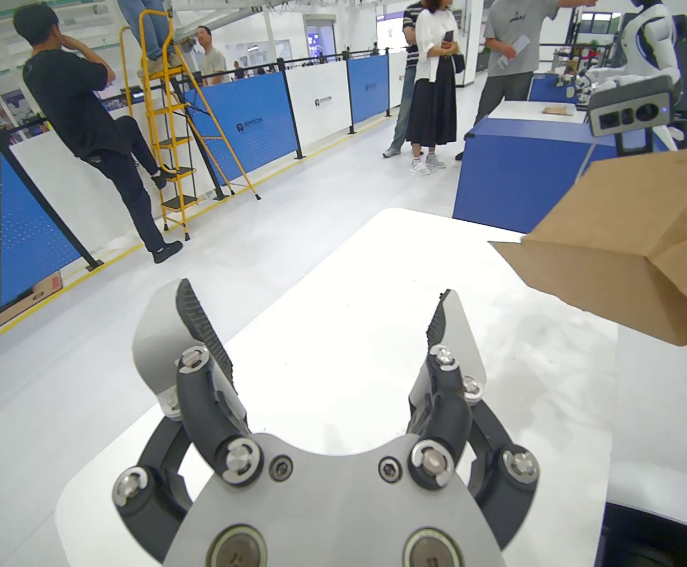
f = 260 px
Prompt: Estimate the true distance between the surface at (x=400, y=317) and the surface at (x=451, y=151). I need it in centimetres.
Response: 343 cm.

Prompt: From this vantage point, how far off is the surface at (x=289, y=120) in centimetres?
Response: 326 cm.

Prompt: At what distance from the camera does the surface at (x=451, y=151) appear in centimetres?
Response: 312 cm.

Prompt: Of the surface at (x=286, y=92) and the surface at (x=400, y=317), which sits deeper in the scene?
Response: The surface at (x=286, y=92).

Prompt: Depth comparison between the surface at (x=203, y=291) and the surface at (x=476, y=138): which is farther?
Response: The surface at (x=203, y=291).

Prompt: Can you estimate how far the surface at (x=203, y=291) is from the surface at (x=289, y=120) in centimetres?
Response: 272 cm.

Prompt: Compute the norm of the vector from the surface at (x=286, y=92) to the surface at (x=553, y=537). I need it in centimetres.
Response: 402 cm.

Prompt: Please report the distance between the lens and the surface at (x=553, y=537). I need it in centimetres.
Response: 24 cm.

